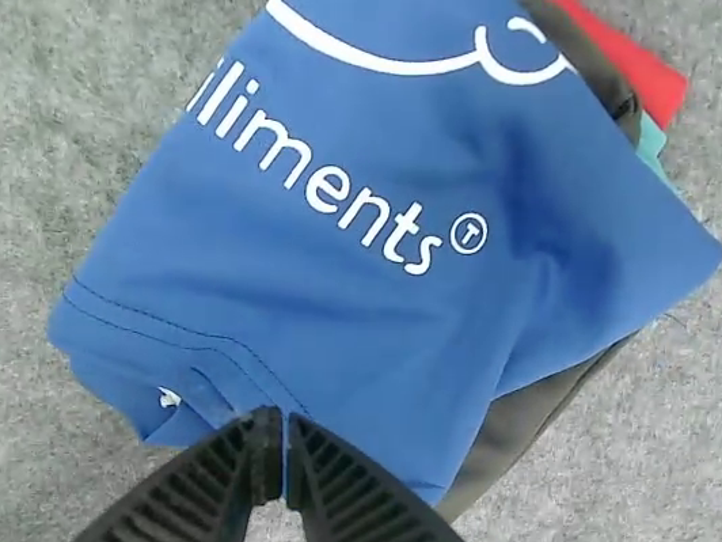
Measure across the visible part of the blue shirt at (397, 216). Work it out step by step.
Real size: about 17.7 cm
Edges: (140, 432), (572, 70)
Apparent size = sqrt((572 - 140)^2 + (432 - 70)^2) = 564 px
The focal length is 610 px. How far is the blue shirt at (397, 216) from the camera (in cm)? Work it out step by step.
Distance from the camera = focal length * real size / apparent size = 610 * 17.7 / 564 = 19.1 cm
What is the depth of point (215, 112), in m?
0.172
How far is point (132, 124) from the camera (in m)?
0.228
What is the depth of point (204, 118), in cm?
17.2
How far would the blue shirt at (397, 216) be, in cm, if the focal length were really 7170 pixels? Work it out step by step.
Distance from the camera = focal length * real size / apparent size = 7170 * 17.7 / 564 = 225.0 cm
